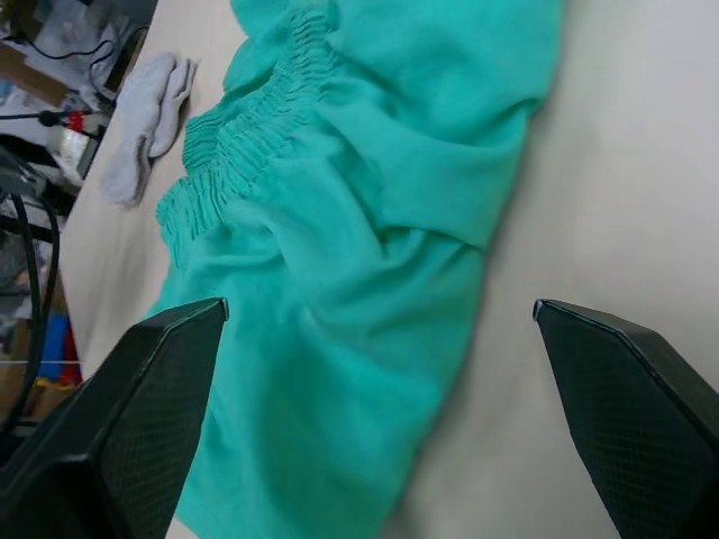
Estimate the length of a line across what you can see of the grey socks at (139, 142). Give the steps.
True size ≈ 17.7 cm
Edges: (121, 204), (167, 52)
Apparent size = √((167 - 121)² + (204 - 52)²) = 159 px
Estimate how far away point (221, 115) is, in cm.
24.7
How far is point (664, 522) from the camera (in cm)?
6.5
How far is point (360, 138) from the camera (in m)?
0.119
